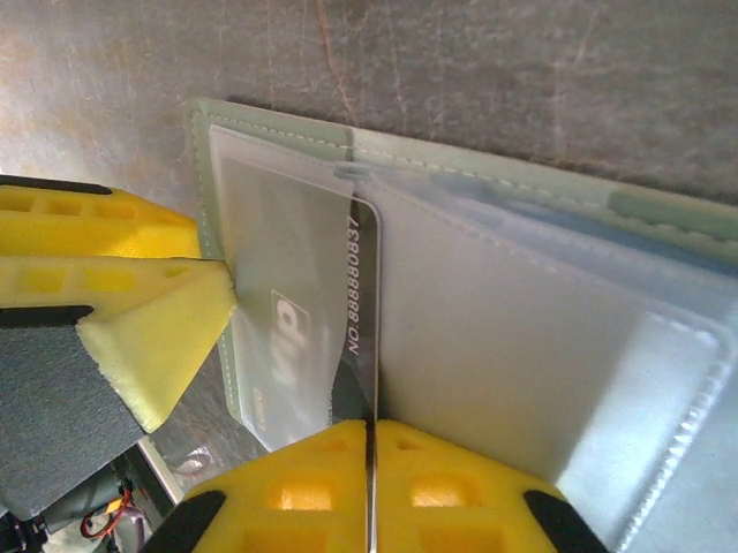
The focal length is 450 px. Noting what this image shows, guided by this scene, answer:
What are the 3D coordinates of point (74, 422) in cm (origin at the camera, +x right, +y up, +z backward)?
(-6.2, -3.1, -9.2)

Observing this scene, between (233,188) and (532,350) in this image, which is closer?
(532,350)

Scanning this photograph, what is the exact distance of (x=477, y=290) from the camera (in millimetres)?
72

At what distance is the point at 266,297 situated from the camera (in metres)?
0.121

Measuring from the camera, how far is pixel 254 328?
131 mm

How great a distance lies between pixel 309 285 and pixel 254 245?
2.3cm

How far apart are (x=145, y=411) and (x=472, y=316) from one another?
2.93 inches

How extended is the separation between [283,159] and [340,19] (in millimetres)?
32

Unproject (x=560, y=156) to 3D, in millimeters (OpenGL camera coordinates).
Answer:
(25, 15, -59)

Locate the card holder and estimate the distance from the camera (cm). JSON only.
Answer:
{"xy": [541, 230], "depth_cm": 6.2}

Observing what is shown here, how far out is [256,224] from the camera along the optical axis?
0.115m

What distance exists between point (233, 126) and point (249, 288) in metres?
0.043

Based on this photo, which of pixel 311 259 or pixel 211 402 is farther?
pixel 211 402

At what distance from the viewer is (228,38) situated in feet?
0.335

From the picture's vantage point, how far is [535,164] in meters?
0.061

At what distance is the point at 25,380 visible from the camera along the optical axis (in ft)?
0.274

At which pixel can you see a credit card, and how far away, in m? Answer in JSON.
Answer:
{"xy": [303, 318], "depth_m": 0.111}

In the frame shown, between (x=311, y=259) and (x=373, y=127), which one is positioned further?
(x=311, y=259)

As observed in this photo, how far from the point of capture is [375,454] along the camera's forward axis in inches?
3.02
